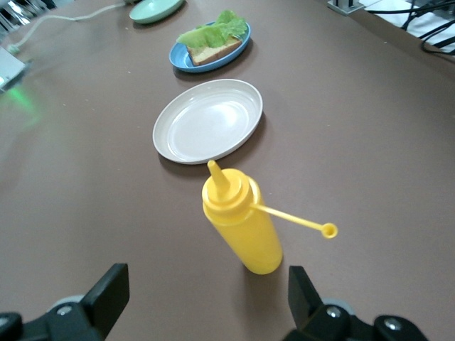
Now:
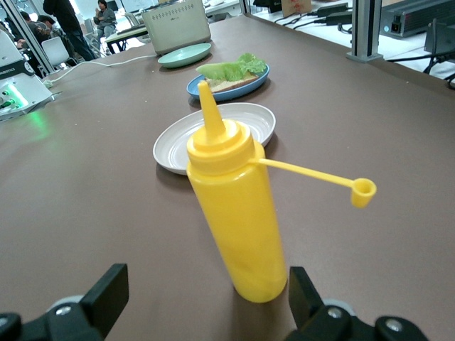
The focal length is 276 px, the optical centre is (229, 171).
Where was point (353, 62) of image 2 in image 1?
[335, 13]
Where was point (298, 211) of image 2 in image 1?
[288, 193]
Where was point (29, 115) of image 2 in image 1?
[9, 93]
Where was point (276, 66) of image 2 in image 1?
[256, 20]
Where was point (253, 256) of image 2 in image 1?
[257, 252]
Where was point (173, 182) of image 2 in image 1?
[178, 170]
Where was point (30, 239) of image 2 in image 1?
[65, 234]
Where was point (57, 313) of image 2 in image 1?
on the gripper
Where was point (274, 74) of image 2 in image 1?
[256, 33]
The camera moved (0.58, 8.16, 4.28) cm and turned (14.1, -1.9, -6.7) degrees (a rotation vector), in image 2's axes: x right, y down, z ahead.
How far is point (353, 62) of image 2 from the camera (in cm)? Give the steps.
Same point in image 1: (335, 13)
Lens distortion: small
Without the rotation = (335, 13) rotated by (-14.1, 1.9, 6.7) degrees = (348, 104)
Disparity in y = 104 − 62 = 42 px
Pixels from centre = 104 − 171 = -67 px
Depth = (focal length × move down − pixels from centre × move ahead) / disparity = (276 × 8.16 − (-67) × 4.28) / 42 = (2252.16 − (-286.76)) / 42 = 2538.92 / 42 = 60.5 cm
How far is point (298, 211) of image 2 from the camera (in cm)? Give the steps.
Same point in image 1: (288, 193)
Lens distortion: small
Without the rotation = (288, 193) rotated by (-14.1, 1.9, 6.7) degrees = (294, 272)
Disparity in y = 272 − 211 = 61 px
Pixels from centre = 272 − 171 = 101 px
Depth = (focal length × move down − pixels from centre × move ahead) / disparity = (276 × 8.16 − 101 × 4.28) / 61 = (2252.16 − 432.28) / 61 = 1819.88 / 61 = 29.8 cm
